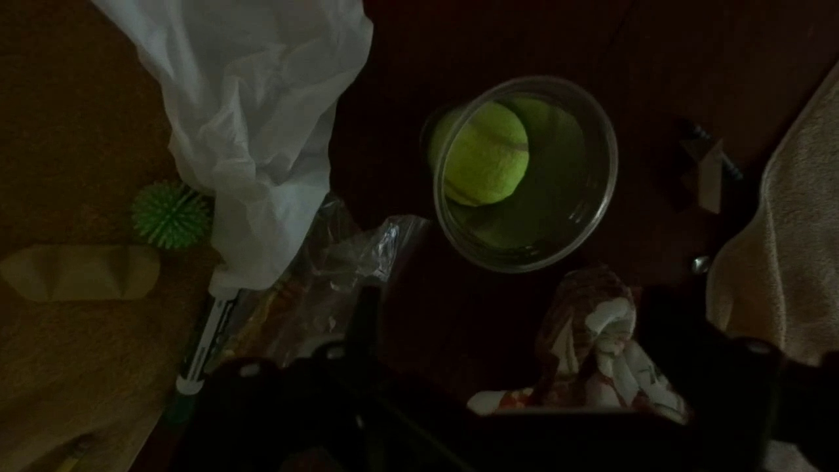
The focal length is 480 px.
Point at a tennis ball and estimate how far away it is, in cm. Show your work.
Position in the image: (489, 155)
Endpoints: (442, 161), (528, 145)
Size in the image = √((528 − 442)² + (161 − 145)²) = 87 px
Real size ≈ 5.0 cm
Depth = focal length × real size ÷ size in the image = 480 × 5.0 ÷ 87 = 27.6 cm
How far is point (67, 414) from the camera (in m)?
0.284
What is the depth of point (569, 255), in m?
0.385
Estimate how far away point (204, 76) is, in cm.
23.0
